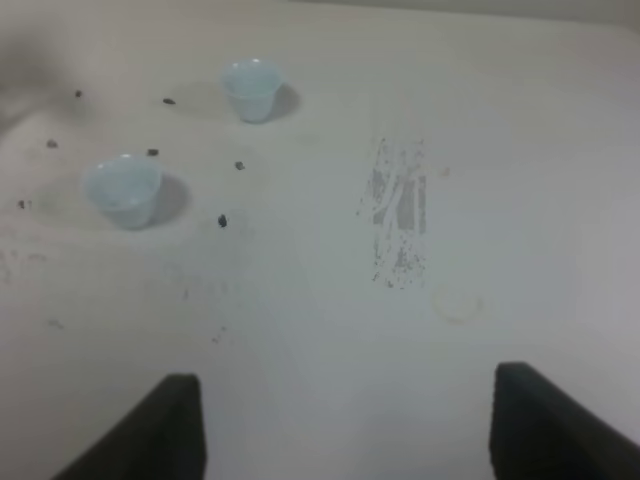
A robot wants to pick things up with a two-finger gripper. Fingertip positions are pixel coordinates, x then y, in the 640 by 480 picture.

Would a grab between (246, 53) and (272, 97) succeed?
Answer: No

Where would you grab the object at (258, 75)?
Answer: [[211, 99], [292, 98]]

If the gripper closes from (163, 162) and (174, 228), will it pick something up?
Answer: No

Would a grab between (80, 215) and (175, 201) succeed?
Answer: Yes

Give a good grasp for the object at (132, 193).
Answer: [[78, 213], [166, 177]]

